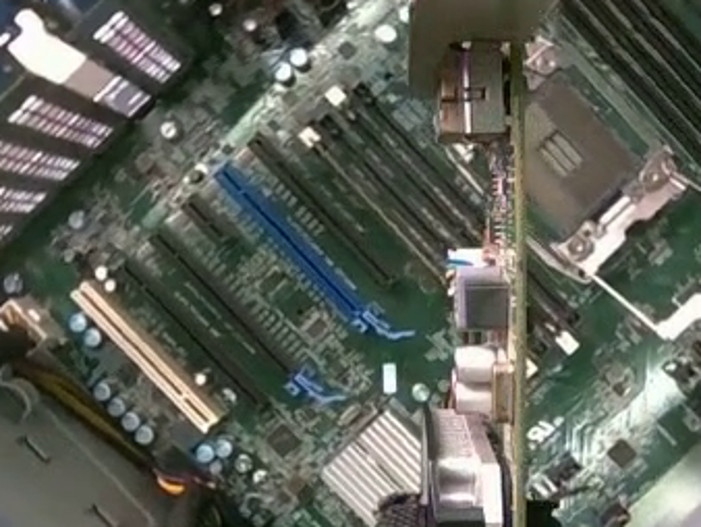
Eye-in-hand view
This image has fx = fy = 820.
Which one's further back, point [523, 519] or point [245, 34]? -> Point [245, 34].
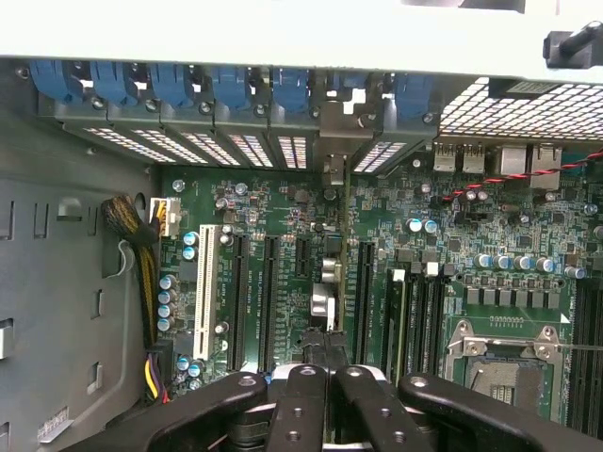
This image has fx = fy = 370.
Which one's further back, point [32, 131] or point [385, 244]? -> Point [385, 244].
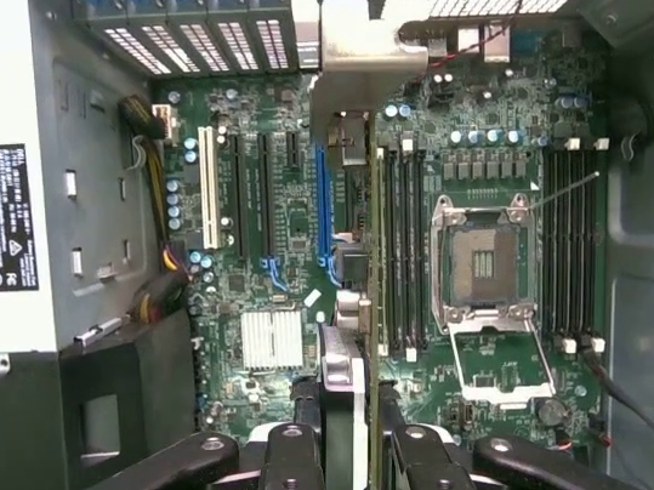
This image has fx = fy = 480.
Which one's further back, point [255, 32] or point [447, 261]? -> Point [447, 261].
